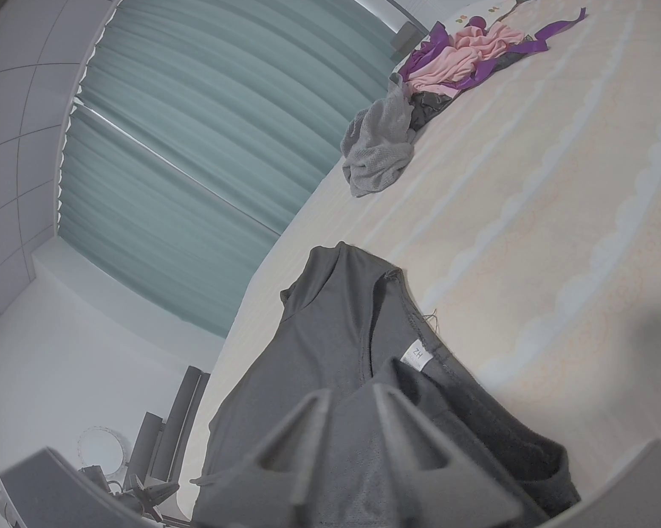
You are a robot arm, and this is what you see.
camera depth of the point at column 244, row 96 (m): 1.25
the point at column 229, row 265 camera depth (m): 1.97
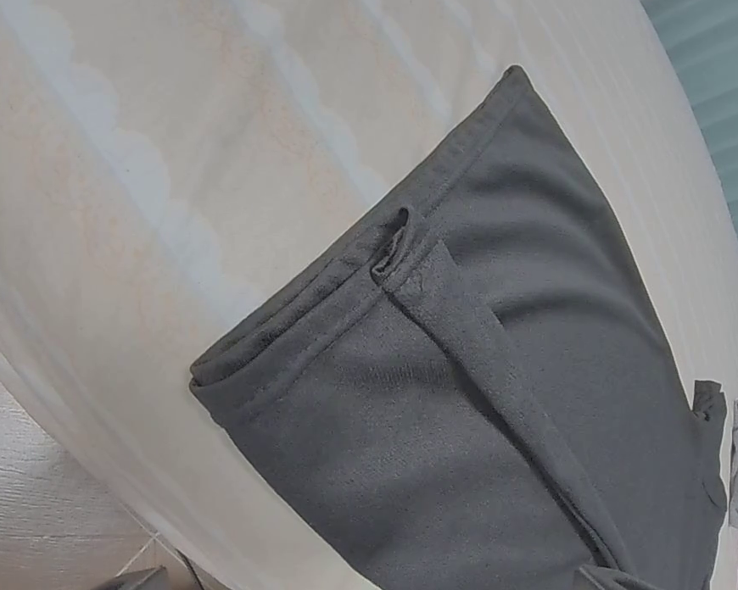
camera depth of the point at column 259, row 153 (m): 0.15
the point at column 549, row 12 camera depth (m): 0.39
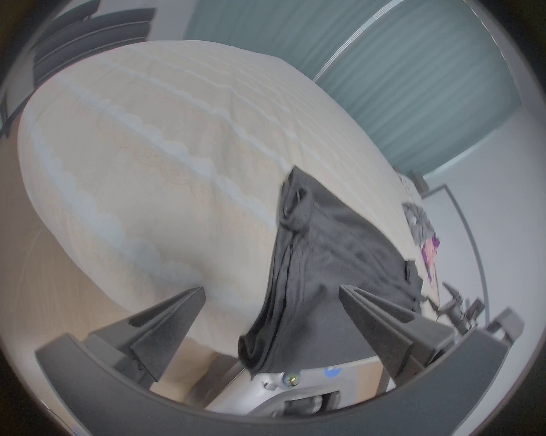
camera depth of the point at column 211, row 224 (m): 0.10
the point at column 222, row 235 camera depth (m): 0.10
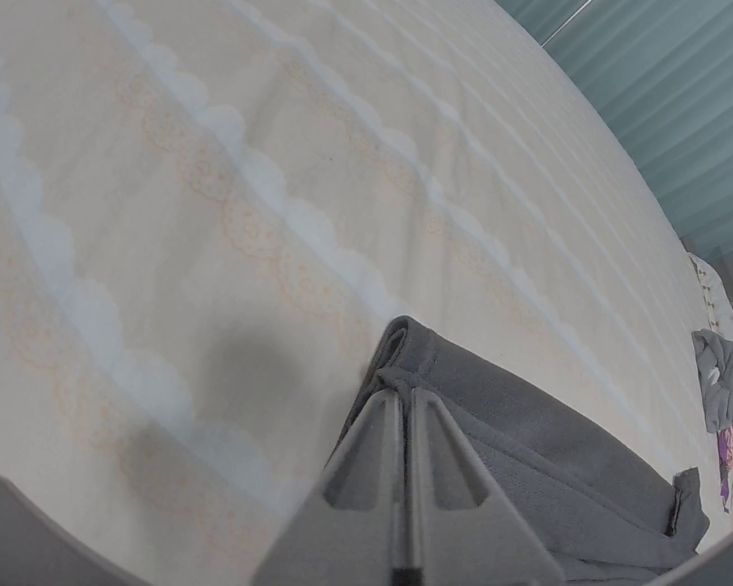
camera depth of the point at column 252, row 501 (m): 0.08
the point at column 149, row 334 camera depth (m): 0.08
